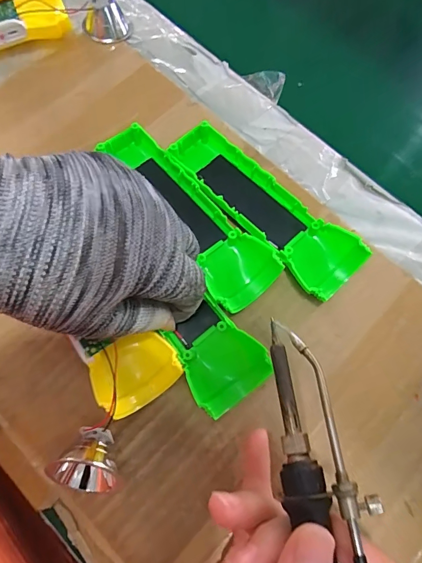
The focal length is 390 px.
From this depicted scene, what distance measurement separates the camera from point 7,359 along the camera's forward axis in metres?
0.257

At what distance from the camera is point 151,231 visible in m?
0.174

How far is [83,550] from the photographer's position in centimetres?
22.8

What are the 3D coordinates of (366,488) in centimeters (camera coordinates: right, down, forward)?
(9.8, 13.0, 24.2)

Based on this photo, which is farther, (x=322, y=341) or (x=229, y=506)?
(x=322, y=341)

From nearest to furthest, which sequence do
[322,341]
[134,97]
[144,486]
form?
[144,486], [322,341], [134,97]

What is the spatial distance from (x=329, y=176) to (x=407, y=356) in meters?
0.151

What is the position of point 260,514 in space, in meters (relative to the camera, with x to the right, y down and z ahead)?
(0.023, 0.109, 0.181)

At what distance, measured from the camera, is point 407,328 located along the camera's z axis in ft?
0.896

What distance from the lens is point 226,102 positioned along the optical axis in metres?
0.334

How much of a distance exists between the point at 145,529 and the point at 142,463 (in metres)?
0.036

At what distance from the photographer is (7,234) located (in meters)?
0.152

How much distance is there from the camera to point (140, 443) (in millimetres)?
246

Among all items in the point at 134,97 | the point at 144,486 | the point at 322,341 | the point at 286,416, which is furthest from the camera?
the point at 134,97

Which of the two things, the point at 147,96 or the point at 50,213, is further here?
the point at 147,96

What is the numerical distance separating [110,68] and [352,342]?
300 mm

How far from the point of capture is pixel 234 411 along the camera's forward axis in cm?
25.2

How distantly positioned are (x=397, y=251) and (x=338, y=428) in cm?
14.3

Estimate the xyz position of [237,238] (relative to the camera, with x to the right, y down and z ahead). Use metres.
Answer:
(0.018, -0.030, 0.270)

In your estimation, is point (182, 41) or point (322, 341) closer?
point (322, 341)

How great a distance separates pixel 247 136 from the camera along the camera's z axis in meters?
0.323

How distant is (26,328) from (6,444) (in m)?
0.073
